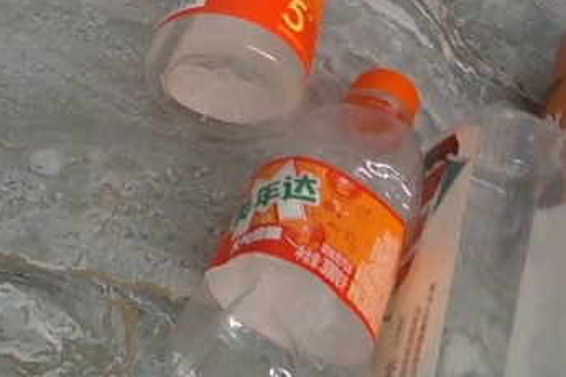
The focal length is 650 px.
Splitting the photo down the middle, which half would be safe to throw away if the white label at (415, 348) is needed, right or left?
1: right
2: left
-> 2: left
If a robot misplaced the white label at (415, 348) onto the orange label at (308, 247)'s location, which direction in the image fixes it, left or right?
1: left
2: right
-> 2: right
